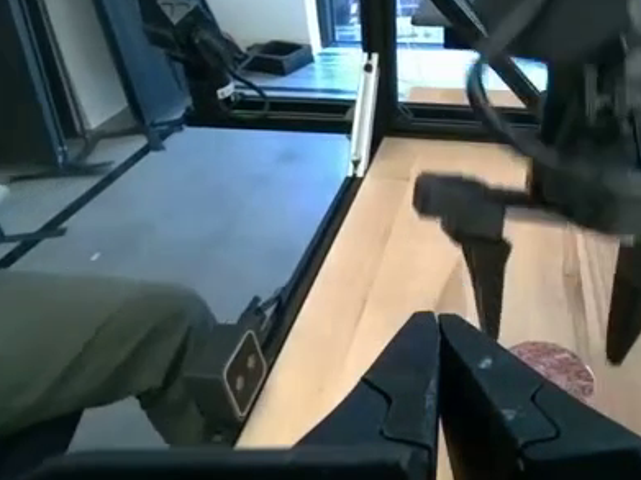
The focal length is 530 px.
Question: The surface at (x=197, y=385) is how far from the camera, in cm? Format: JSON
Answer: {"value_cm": 33.6}

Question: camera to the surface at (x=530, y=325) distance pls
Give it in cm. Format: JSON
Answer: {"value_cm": 39.1}

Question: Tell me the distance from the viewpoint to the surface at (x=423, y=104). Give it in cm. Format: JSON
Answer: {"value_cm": 70.7}

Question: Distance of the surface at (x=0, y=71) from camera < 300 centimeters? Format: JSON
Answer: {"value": true}

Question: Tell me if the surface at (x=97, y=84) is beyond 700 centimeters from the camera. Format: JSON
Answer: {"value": false}

